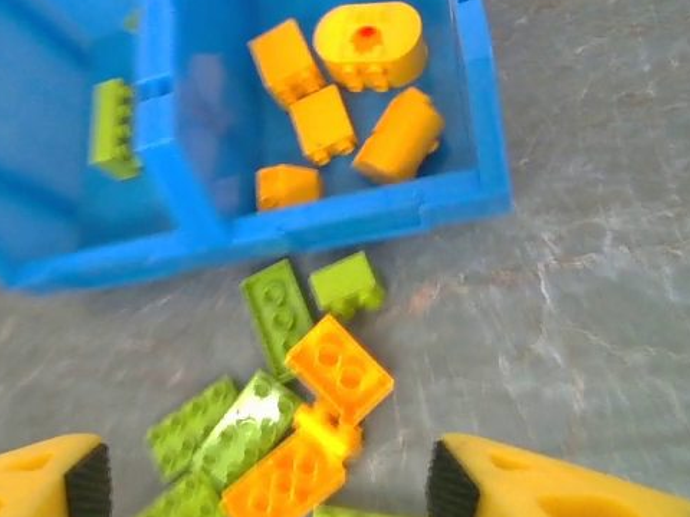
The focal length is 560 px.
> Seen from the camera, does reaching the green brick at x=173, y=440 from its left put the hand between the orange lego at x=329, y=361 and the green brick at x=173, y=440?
No
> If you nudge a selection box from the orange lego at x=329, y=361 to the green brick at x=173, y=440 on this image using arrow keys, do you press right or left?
Left
